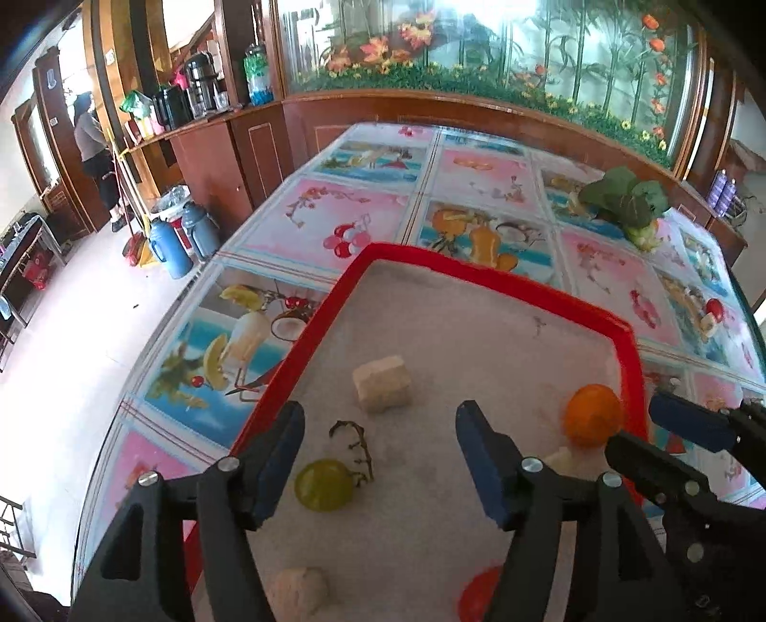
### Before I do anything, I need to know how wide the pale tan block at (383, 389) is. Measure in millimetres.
Probably around 27 mm.

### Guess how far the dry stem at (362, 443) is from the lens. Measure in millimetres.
The depth is 140 mm.

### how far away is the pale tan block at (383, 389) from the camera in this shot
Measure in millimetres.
About 139 mm from the camera.

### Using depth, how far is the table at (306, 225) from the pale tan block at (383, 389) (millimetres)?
I'd say 177 mm.

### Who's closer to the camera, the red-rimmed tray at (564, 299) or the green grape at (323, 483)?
The green grape is nearer the lens.

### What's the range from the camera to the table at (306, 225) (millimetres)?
Depth: 248 mm.

